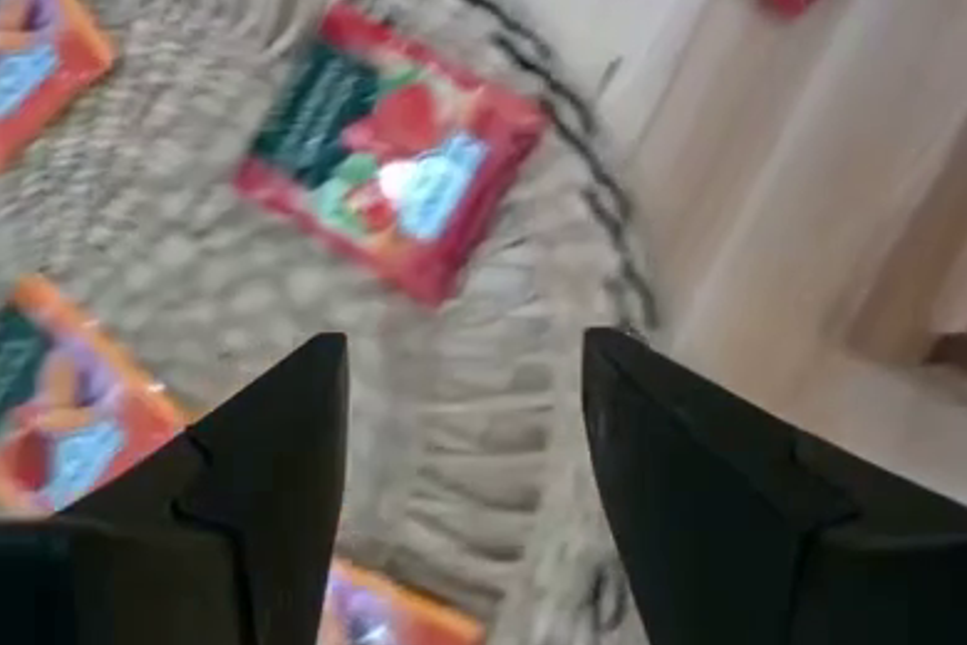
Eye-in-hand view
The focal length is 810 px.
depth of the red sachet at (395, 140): 23.6 cm
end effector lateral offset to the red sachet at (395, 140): Left 1.1 cm
